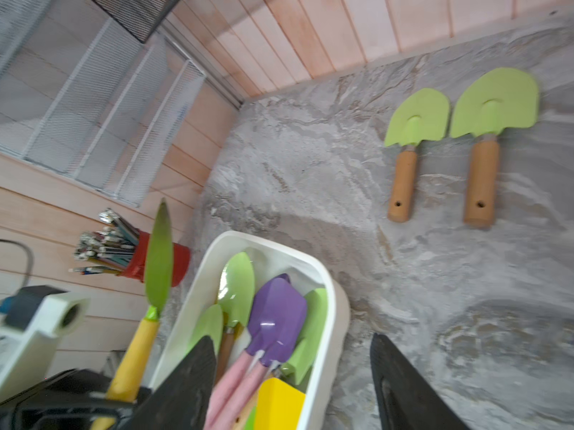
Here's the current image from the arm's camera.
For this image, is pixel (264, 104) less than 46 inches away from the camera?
Yes.
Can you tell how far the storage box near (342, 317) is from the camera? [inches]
That's 9.4 inches.
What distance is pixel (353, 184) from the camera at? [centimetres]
Its depth is about 34.4 centimetres.
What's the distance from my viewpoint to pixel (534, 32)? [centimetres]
Looks like 26.1 centimetres.
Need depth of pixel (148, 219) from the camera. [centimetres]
Approximately 62.8 centimetres.
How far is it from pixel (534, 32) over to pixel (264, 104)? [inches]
About 19.3 inches apart.
